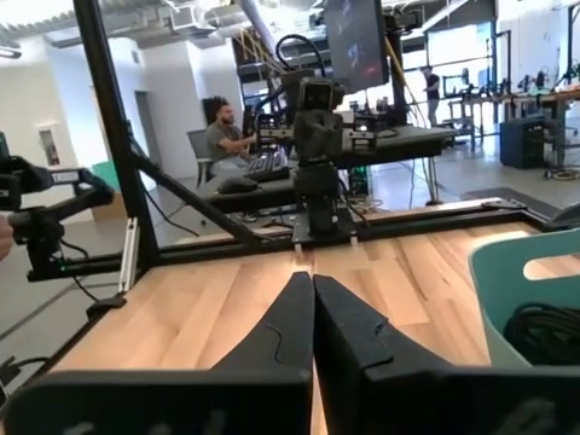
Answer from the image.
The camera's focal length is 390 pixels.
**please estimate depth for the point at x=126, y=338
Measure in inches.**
approximately 20.7in

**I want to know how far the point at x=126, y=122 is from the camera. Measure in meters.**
approximately 0.740m

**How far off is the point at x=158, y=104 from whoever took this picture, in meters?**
approximately 5.504m

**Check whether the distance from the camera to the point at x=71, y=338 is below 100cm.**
yes

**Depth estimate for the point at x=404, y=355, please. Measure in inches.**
approximately 2.5in

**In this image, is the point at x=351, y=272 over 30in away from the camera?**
no

